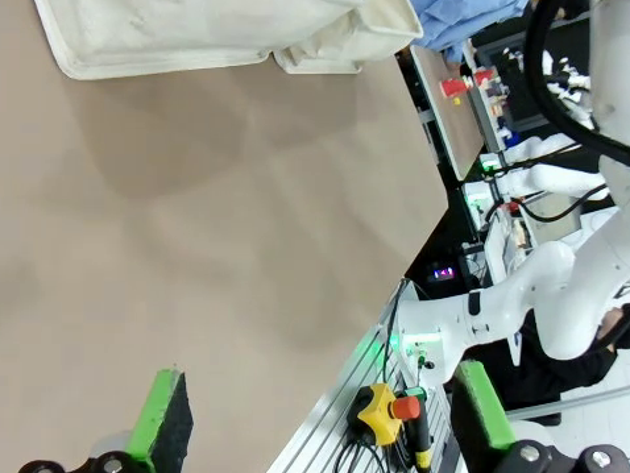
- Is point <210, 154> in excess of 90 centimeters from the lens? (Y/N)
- N
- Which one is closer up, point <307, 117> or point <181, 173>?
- point <181, 173>
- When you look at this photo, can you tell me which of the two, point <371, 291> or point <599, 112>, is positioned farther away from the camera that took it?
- point <371, 291>
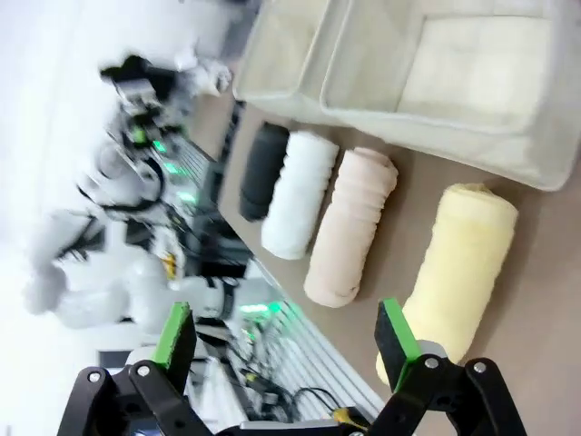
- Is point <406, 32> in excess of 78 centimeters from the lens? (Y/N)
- N
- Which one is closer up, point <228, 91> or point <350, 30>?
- point <350, 30>
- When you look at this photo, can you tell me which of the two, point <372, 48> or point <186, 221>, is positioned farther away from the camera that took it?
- point <186, 221>
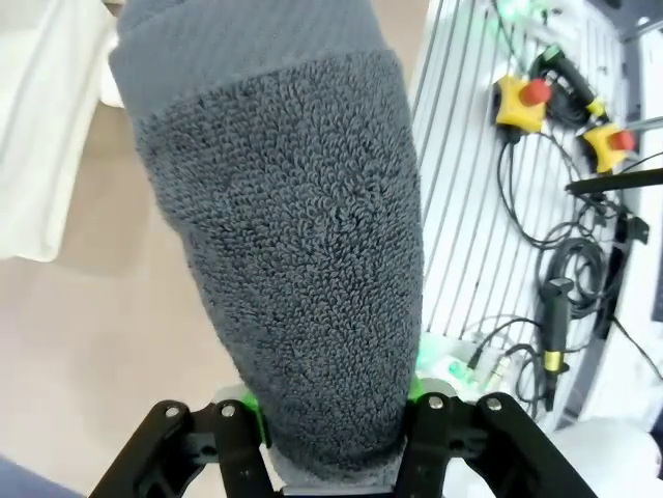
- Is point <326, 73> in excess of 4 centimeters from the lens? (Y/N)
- Y
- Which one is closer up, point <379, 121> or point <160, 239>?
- point <379, 121>
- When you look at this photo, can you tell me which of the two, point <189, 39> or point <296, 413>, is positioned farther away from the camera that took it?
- point <296, 413>
